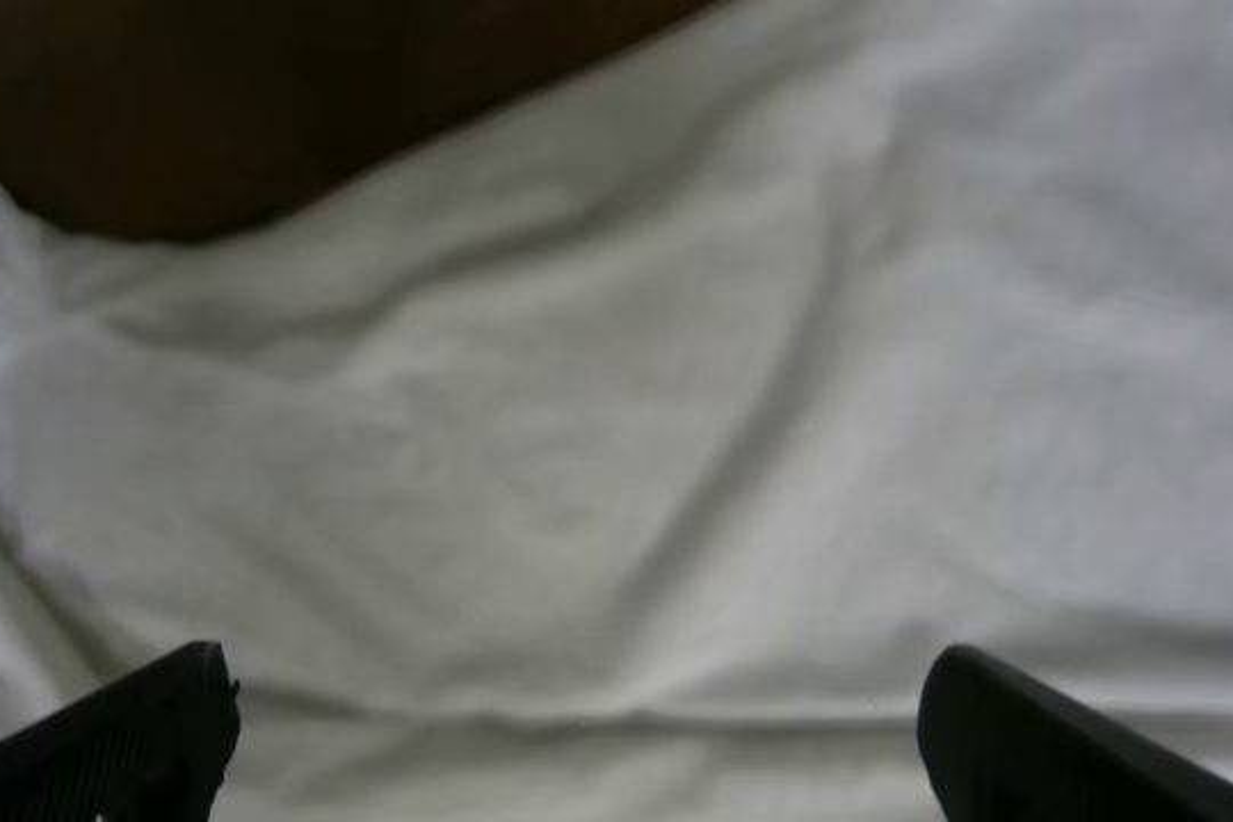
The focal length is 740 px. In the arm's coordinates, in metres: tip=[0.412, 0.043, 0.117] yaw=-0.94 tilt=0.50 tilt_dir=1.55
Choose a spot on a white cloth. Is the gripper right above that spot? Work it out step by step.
White cloth: at (770, 380)
Where the gripper would land: (756, 481)
Error right in the picture ≈ 0.002 m
Error up in the picture ≈ 0.028 m
Picture right, in the arm's axes = (cos(yaw), sin(yaw)) = (cos(-0.94), sin(-0.94)) = (0.590, -0.808)
Picture up, in the arm's axes = (-sin(yaw), cos(yaw)) = (0.808, 0.590)
Move = error right × picture right + error up × picture up = 0.002 × (0.590, -0.808) + 0.028 × (0.808, 0.590) = (0.024, 0.015) m
New position = tip + move = (0.412, 0.043) + (0.024, 0.015) = (0.436, 0.058) m
Length of the move = √(0.024² + 0.015²) = 0.028 m
Lined up (within 0.02 m)? 0.028 ≥ 0.02, so no
